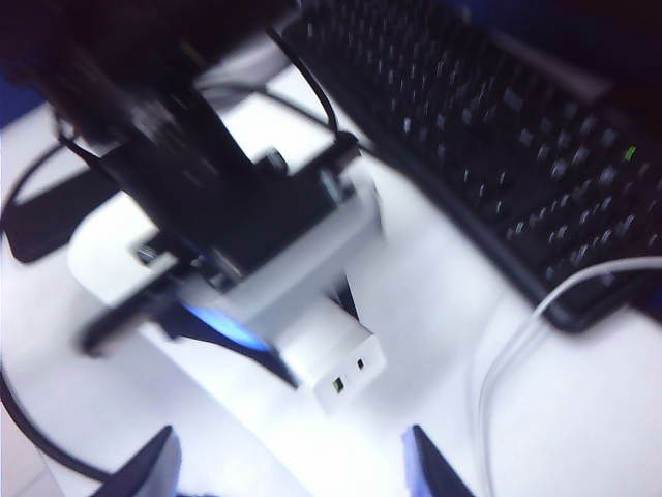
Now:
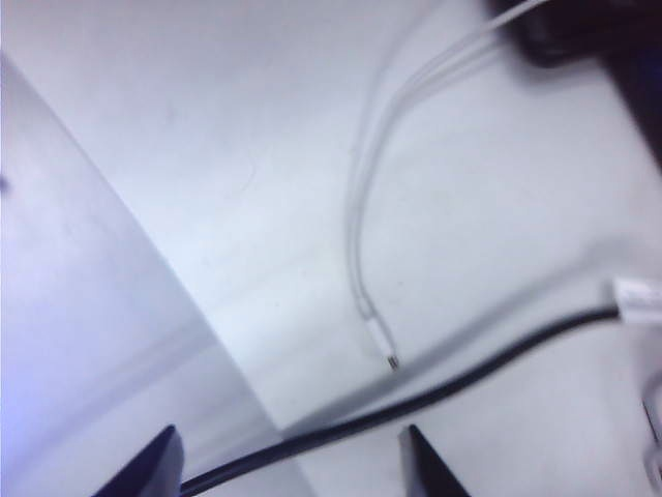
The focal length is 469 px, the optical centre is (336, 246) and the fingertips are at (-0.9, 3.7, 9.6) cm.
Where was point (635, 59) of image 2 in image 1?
[653, 296]
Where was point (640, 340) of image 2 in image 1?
out of view
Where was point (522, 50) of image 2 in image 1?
[557, 328]
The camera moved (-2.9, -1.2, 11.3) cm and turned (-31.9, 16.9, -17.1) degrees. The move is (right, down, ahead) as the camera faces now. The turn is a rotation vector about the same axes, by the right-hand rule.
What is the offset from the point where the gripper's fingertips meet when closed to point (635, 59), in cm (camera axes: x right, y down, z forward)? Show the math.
In image 1: (653, 296)
Lens distortion: small
With the camera's turn undone = (653, 296) rotated by (31.9, -16.9, 17.1) degrees = (502, 102)
Disparity in x = 502 - 635 = -133 px
Pixels from centre = 502 - 336 = 166 px
Depth = (focal length · move right - pixels from centre · move ahead) / disparity = (469 · (-2.9) - 166 · 11.3) / (-133) = (-1360.1 - 1875.8) / (-133) = -3235.9 / (-133) = 24.3 cm
Right of the camera = (x - centre x) · depth / focal length = (635 - 336) · 24.3 / 469 = 15.5 cm
Down from the camera = (y - centre y) · depth / focal length = (59 - 246) · 24.3 / 469 = -9.7 cm
Offset = (right, down, depth) - fingertips = (15.5, -9.7, 24.3) - (-0.9, 3.7, 9.6) = (16.4, -13.4, 14.7) cm
Would the fingertips close on that exact spot? no
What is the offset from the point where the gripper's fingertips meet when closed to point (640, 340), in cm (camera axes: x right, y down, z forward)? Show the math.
In image 1: out of view, so can't triangulate
Estimated depth ≈ 24.8 cm
Right of the camera = (x - centre x) · depth / focal length = (640 - 336) · 24.8 / 469 = 16.1 cm
Down from the camera = (y - centre y) · depth / focal length = (340 - 246) · 24.8 / 469 = 5.0 cm
Offset = (right, down, depth) - fingertips = (16.1, 5.0, 24.8) - (-0.9, 3.7, 9.6) = (17.0, 1.3, 15.2) cm
Would the fingertips close on that exact spot? no
